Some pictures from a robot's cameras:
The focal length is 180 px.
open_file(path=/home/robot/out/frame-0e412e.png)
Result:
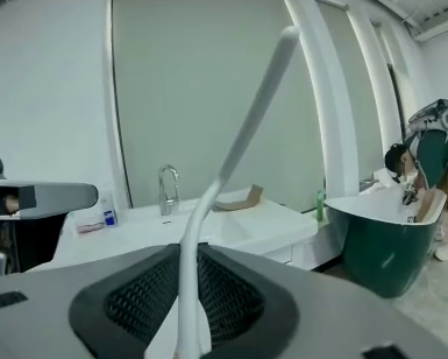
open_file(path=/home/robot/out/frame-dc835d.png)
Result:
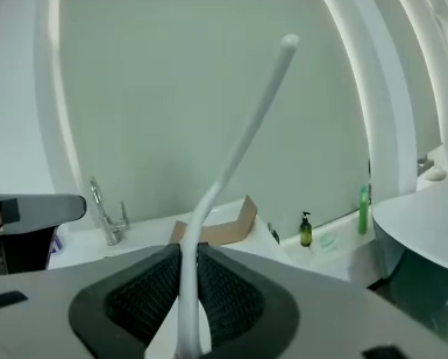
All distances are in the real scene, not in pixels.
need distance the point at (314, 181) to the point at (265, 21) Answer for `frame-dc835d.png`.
~82.8 cm
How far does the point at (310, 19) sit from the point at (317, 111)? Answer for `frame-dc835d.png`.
~49.9 cm
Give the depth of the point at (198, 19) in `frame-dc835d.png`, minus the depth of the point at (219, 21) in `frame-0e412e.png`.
-38.6 cm
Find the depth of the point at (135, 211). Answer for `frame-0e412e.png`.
~85.3 cm
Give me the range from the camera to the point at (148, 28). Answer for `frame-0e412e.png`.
~86.4 cm
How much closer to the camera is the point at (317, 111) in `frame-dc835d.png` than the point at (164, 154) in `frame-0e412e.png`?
25.3 cm
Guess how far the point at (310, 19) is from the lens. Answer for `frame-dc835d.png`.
~67.5 cm
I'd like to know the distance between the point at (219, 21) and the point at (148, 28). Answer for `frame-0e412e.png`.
~53.4 cm
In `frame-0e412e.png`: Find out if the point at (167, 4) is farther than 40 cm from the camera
yes
